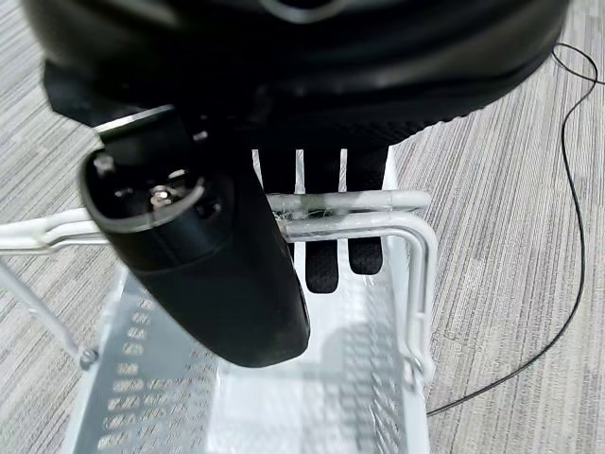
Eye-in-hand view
### Would the point at x=406, y=352 be more than 30 cm from the camera in this shot?
Nope

### Which one is closer up, the point at x=547, y=398 or the point at x=120, y=329?
point at x=120, y=329

### what depth is the point at x=146, y=187 at
Measure in centimetres. Round it.
5

### How far is the point at x=39, y=406 from me, looking through this camera? Measure in centimetres. Round it.
57

### Give me the range from the camera to the point at x=302, y=403. Measure in centimetres. Round it.
41

### Give me the range from the camera to the point at x=264, y=227. Measure in centimetres. Round it.
6

